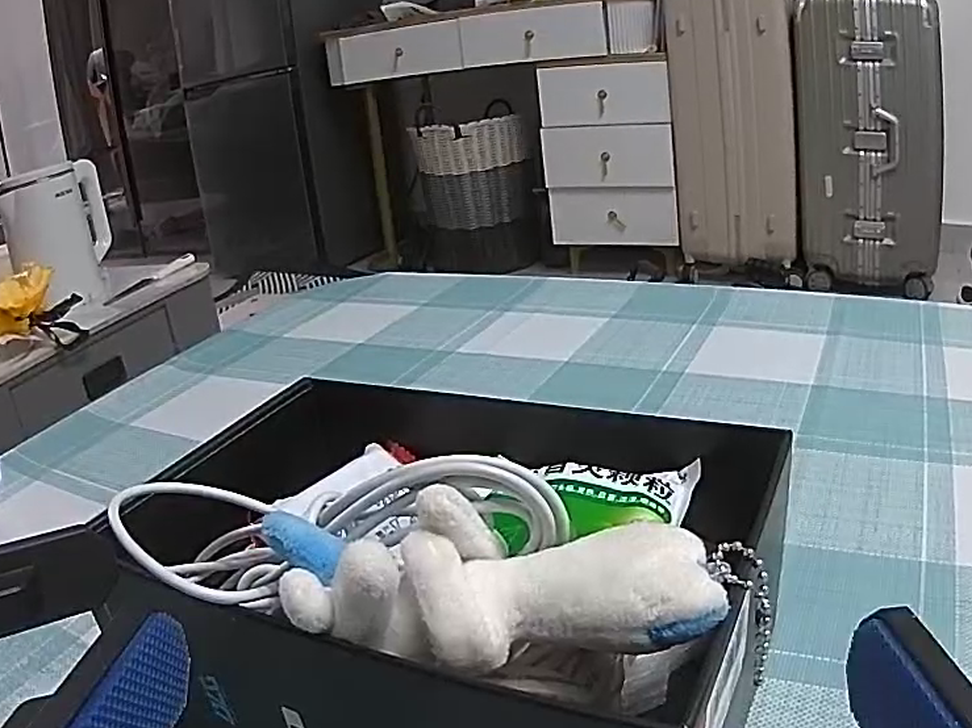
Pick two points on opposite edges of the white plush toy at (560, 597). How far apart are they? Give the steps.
Actual size ≈ 7.5 cm
Endpoints: (340, 558), (717, 625)
Apparent size = √((717 - 340)² + (625 - 558)²) = 383 px
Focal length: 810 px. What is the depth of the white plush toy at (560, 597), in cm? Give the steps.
Depth = focal length · actual size / apparent size = 810 · 7.5 / 383 = 15.9 cm
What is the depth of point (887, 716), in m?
0.092
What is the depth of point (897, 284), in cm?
173.7
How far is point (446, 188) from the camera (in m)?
2.123
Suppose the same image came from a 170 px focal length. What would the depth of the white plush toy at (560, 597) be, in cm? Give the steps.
Depth = focal length · actual size / apparent size = 170 · 7.5 / 383 = 3.3 cm
